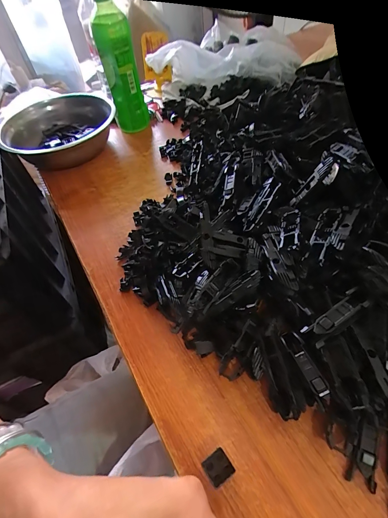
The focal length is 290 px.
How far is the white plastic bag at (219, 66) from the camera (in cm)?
56.4
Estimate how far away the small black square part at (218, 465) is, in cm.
22.4
